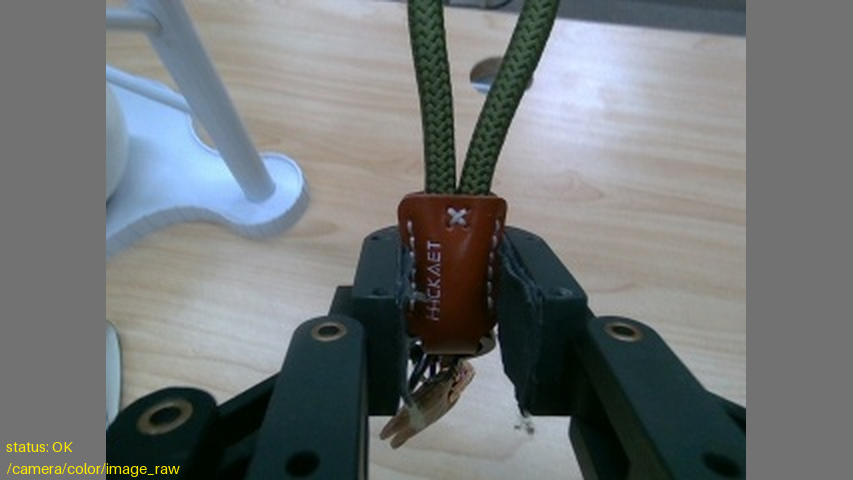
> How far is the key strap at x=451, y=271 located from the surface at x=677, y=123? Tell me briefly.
Approximately 0.296 m.
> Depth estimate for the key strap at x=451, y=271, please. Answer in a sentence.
It's about 0.087 m away.
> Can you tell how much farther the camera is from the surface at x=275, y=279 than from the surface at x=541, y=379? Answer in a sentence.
I'd say 0.182 m.
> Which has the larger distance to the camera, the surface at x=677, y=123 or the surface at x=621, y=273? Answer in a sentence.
The surface at x=677, y=123 is the farther one.
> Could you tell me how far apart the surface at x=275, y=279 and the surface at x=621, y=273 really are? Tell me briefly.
Close to 0.203 m.
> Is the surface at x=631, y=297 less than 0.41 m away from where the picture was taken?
Yep.
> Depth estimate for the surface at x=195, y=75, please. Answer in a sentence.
I'd estimate 0.192 m.
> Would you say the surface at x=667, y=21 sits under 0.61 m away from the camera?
Nope.
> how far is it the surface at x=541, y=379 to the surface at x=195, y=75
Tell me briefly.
Straight line: 0.196 m.
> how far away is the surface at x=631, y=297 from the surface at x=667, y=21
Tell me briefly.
Around 1.473 m.
